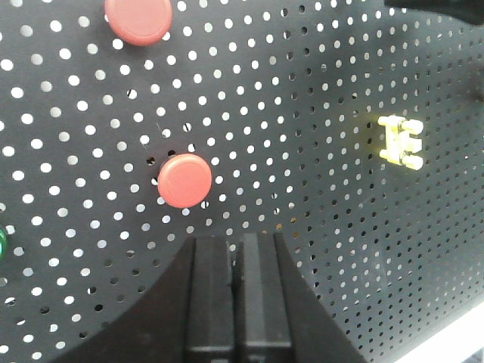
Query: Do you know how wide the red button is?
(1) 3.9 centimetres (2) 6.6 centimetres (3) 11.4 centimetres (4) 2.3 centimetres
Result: 1
